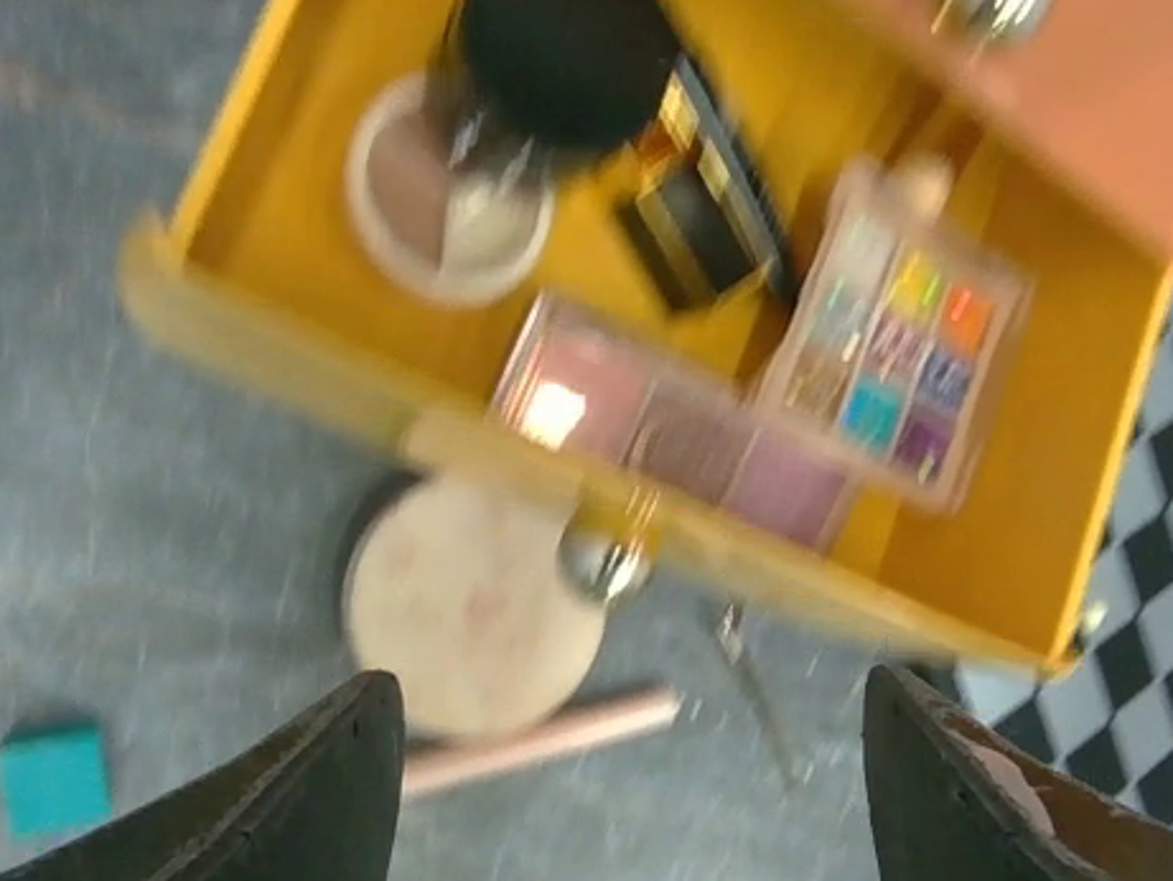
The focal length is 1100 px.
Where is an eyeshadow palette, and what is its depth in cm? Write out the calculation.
Position in the image: (891, 357)
Edges: (852, 460), (944, 231)
Apparent span = sqrt((944 - 852)**2 + (460 - 231)**2) = 247 px
Real span ~ 7.0 cm
Distance = focal length * real span / apparent span = 1100 * 7.0 / 247 = 31.2 cm
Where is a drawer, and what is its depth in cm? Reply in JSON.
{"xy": [818, 70], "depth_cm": 31.0}
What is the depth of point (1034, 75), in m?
0.23
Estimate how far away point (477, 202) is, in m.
0.25
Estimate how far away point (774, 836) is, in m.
0.44
